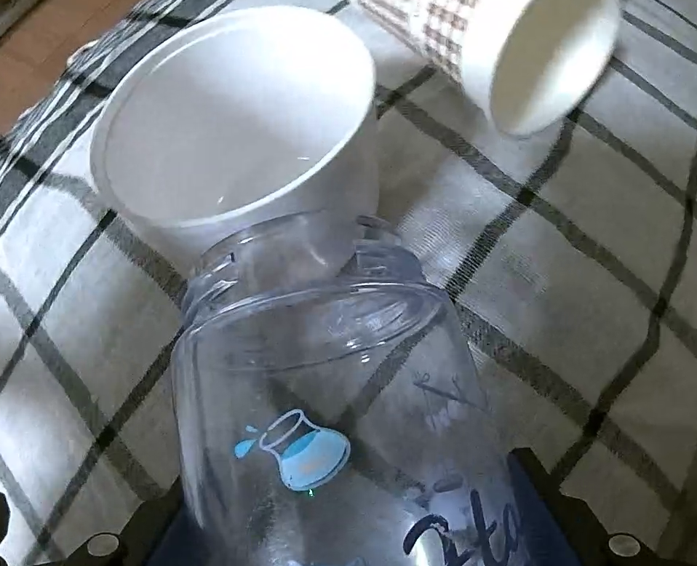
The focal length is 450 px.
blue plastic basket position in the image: Not visible
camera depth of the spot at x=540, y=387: 5 inches
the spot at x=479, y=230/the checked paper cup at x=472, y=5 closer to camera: The checked paper cup at x=472, y=5
